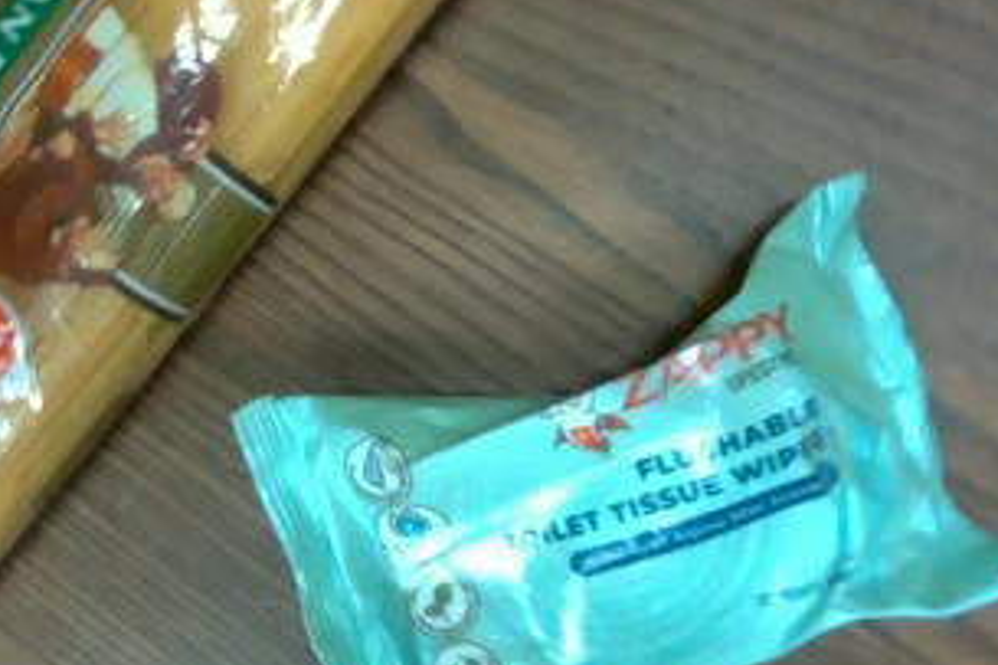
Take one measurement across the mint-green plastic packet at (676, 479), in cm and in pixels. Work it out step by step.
True span ≈ 12.3 cm
Edges: (304, 620), (923, 387)
Span in the image = √((923 - 304)² + (620 - 387)²) = 661 px
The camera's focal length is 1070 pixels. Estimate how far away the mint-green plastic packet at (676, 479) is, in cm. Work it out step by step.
Depth = focal length × true span / span in the image = 1070 × 12.3 / 661 = 19.9 cm
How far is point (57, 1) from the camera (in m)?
0.20
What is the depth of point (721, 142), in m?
0.21
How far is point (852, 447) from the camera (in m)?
0.18
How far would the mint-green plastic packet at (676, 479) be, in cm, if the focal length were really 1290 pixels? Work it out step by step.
Depth = focal length × true span / span in the image = 1290 × 12.3 / 661 = 24.0 cm
